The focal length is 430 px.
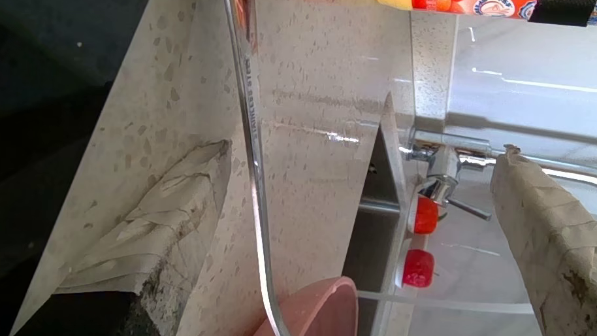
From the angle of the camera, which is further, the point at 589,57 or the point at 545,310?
the point at 589,57

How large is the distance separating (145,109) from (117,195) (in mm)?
23

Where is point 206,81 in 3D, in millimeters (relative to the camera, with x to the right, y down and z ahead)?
(-29, -27, 135)

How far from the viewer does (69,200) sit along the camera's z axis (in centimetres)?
9.3

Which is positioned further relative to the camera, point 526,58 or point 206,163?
point 526,58

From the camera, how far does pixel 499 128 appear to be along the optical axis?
2.183 feet

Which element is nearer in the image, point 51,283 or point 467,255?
point 51,283

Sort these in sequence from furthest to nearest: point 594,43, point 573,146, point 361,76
point 573,146, point 594,43, point 361,76

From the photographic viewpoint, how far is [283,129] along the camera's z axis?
20.0cm

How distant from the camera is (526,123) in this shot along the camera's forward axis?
2.036ft

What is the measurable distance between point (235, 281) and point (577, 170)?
72.7cm

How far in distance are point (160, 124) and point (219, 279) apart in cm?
7.4

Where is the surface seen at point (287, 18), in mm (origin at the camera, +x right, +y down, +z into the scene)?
(-5, -64, 185)

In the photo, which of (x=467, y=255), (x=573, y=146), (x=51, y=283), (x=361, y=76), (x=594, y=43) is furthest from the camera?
(x=467, y=255)

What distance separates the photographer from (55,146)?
0.283 feet

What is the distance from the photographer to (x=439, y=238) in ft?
3.099

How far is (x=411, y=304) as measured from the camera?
33.56 inches

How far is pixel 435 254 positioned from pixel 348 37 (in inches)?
30.24

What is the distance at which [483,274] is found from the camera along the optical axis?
894 mm

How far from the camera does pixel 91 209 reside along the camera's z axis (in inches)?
3.91

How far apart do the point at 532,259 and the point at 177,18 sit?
111 millimetres

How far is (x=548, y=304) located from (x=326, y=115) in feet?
0.593

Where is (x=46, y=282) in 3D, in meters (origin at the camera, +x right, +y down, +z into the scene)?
(-0.053, 0.024, 0.090)
